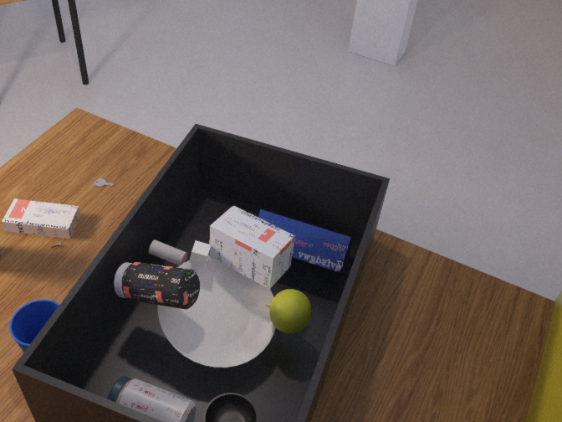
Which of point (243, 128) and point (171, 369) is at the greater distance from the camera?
point (243, 128)
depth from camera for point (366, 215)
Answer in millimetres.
1251 millimetres
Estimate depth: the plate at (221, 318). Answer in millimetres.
1071 millimetres
